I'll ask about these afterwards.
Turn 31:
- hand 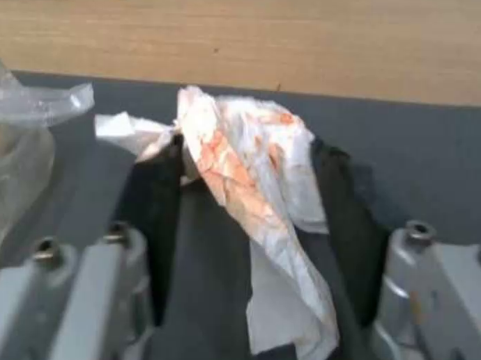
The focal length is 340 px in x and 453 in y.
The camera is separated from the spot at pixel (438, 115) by 192 mm.
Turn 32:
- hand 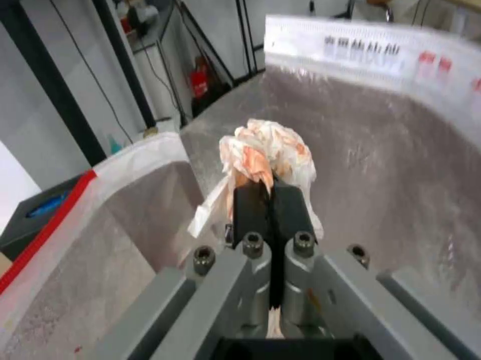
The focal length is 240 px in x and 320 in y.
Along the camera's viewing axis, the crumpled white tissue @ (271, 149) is 141 mm out.
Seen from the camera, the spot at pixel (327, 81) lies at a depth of 193 mm.
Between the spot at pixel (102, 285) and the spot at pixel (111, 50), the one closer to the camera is the spot at pixel (102, 285).
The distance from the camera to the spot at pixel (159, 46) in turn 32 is 1591 mm.
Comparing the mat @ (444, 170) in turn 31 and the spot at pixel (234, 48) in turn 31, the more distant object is the spot at pixel (234, 48) in turn 31.
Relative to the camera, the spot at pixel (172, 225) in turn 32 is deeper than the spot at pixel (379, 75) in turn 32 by 99 mm.
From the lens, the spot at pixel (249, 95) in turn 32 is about 234 mm away.
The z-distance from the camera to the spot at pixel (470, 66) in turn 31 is 241 mm.
